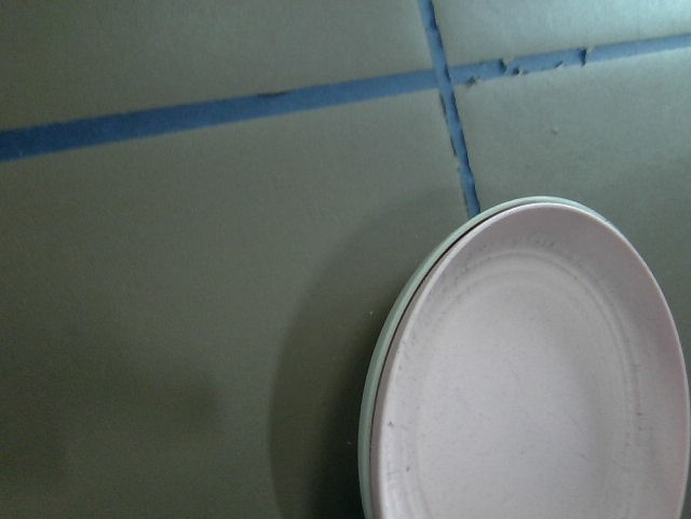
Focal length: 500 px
In this picture, how far from the camera is the cream plate at column 367, row 434? Tell me briefly.
=> 20.1 cm from the camera.
Please estimate how far the point at column 664, row 492 lies from the cream plate at column 367, row 434. Tell me briefly.
=> ~21.3 cm
Depth reading at the point at column 191, row 123? Tell me briefly.
=> Its depth is about 19.9 cm.
So how far away from us is the point at column 572, row 171 in this picture? Tell me briefly.
=> Somewhere near 31.3 cm.
In this picture, how far from the camera is the point at column 634, row 282? Tell me briefly.
=> It's roughly 28.6 cm from the lens.
Calculate the distance from the point at column 191, row 123 to the point at column 572, row 171. Tell me briefly.
=> That's roughly 23.2 cm.
